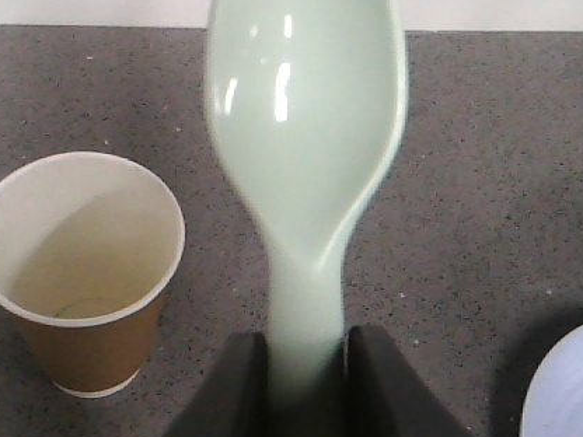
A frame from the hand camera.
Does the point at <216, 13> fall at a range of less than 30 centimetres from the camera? Yes.
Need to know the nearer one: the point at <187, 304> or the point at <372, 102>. The point at <372, 102>.
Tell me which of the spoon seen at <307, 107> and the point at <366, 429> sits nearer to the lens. The point at <366, 429>.
